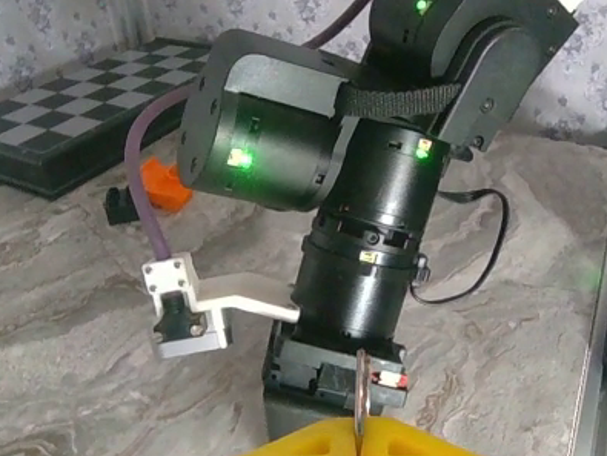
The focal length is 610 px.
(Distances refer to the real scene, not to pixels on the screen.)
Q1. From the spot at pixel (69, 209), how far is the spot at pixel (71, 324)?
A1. 171 mm

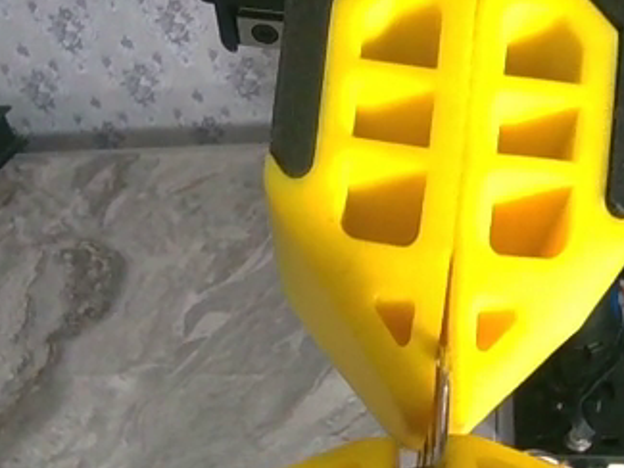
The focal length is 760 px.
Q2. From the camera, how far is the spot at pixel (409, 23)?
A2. 103 mm

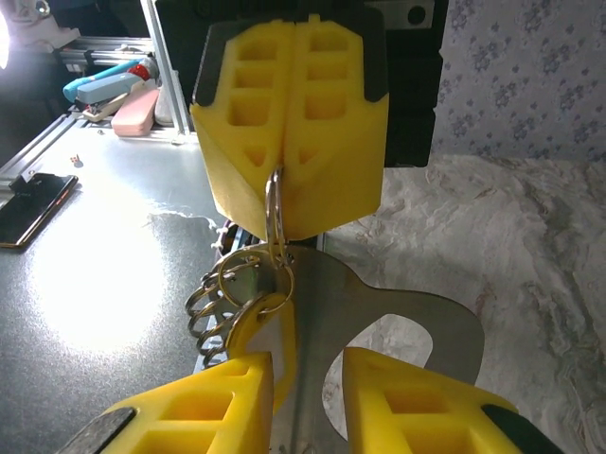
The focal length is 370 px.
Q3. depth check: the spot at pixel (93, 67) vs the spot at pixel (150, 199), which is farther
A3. The spot at pixel (93, 67)

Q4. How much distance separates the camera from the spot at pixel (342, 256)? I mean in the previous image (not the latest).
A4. 96 mm

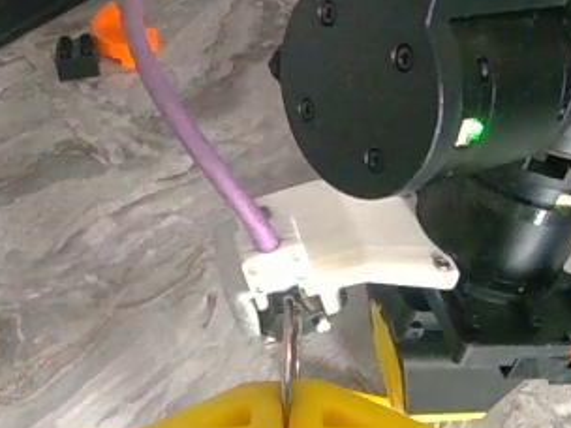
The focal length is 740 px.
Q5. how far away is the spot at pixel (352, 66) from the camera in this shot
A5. 175 mm

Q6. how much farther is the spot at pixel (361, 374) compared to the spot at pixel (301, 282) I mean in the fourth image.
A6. 124 mm

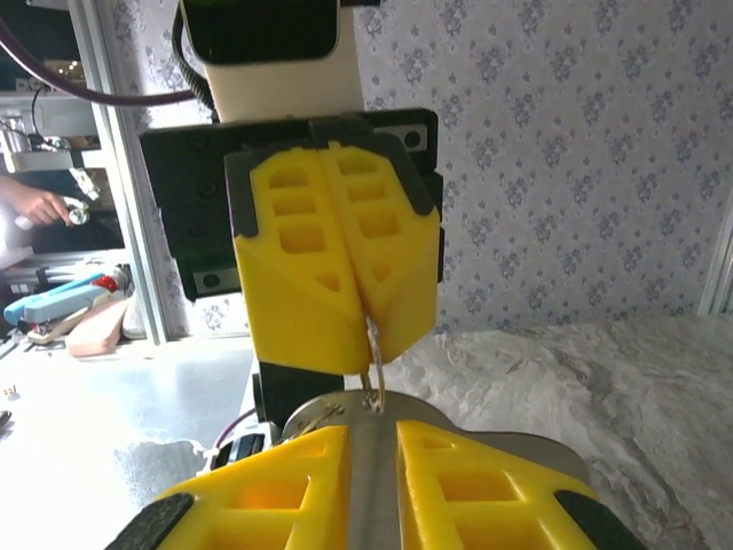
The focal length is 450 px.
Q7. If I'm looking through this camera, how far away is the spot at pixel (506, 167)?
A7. 725 mm

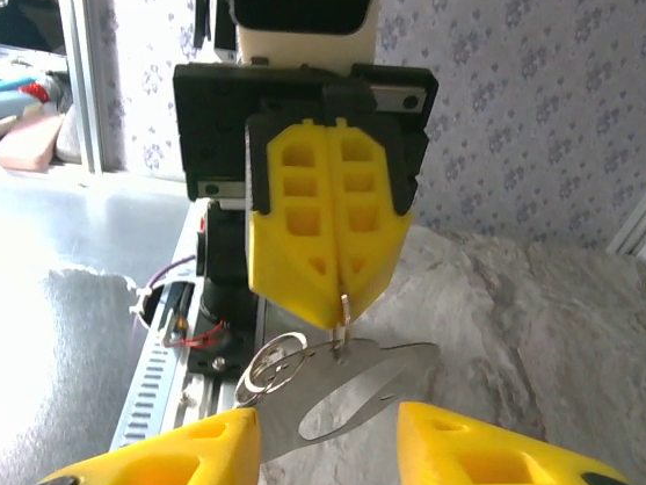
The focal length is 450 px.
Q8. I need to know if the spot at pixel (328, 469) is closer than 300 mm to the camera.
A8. Nope

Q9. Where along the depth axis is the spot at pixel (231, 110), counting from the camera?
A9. 165 mm

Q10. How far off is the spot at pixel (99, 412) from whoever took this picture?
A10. 421 mm

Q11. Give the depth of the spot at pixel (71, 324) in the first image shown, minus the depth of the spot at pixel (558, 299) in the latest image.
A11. -243 mm

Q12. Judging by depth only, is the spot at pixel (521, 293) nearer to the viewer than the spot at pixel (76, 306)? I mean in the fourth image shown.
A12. Yep

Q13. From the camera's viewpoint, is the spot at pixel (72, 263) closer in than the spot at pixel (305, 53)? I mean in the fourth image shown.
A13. Nope

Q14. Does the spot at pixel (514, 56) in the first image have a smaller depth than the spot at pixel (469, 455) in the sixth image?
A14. Nope

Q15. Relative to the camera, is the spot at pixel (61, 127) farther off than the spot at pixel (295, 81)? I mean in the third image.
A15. Yep

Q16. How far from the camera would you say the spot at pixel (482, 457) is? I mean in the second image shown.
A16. 82 mm

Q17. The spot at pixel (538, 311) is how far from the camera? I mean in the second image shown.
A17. 95 mm

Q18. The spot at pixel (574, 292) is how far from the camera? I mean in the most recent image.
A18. 732 mm

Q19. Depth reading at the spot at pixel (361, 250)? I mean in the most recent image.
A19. 135 mm

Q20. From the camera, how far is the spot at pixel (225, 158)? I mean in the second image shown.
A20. 722 mm

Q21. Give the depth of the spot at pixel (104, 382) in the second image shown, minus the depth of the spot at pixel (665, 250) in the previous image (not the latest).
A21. -283 mm

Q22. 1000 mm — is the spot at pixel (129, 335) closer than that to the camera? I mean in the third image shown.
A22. Yep

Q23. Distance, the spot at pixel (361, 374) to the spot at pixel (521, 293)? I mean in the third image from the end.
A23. 124 mm

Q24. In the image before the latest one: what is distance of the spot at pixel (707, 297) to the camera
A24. 846 mm

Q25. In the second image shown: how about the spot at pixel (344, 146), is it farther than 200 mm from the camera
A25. Nope

